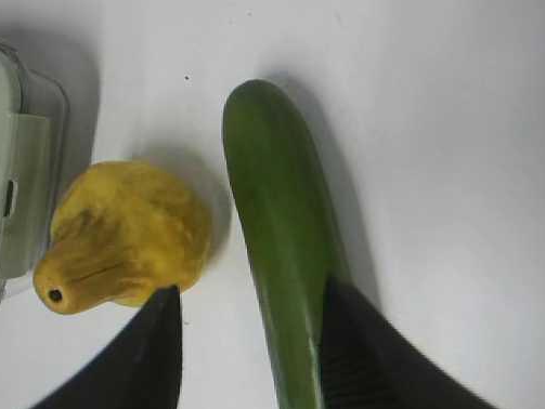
Query: Depth reading at point x=441, y=234 in cm? Format: JSON
Result: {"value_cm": 22.7}
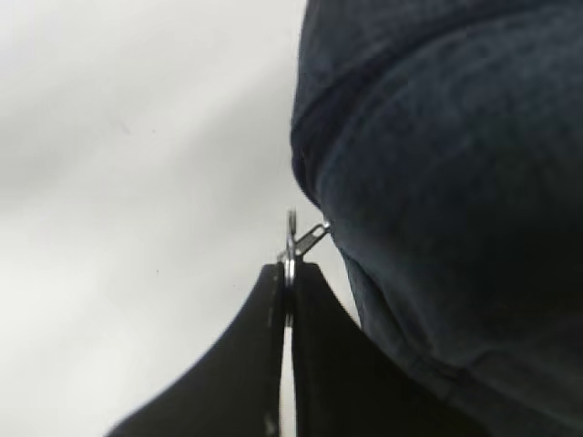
Query: Depth reading at point x=127, y=41 in cm? Format: JSON
Result: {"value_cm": 37.0}
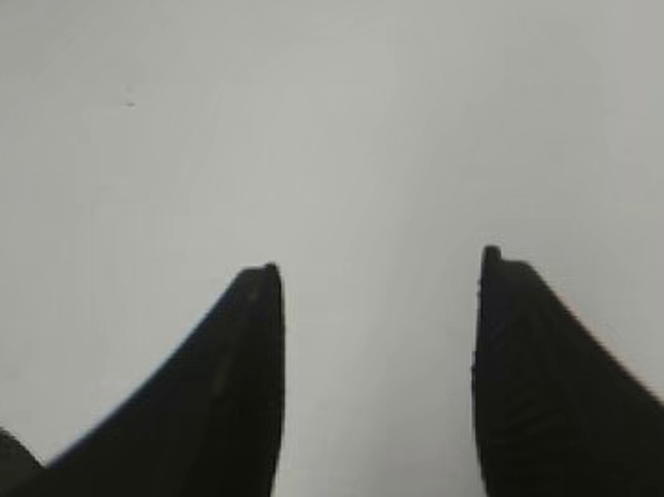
Query: Depth reading at point x=352, y=172 in cm? Format: JSON
Result: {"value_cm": 38.3}
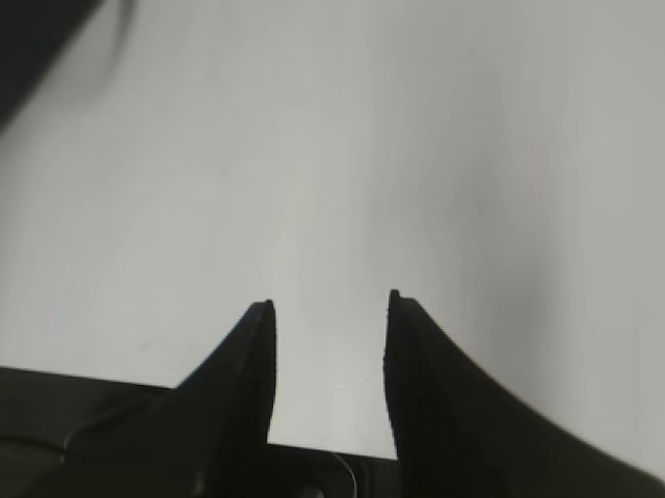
Query: Depth reading at point x=561, y=216 in cm? Format: JSON
Result: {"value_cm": 31.3}
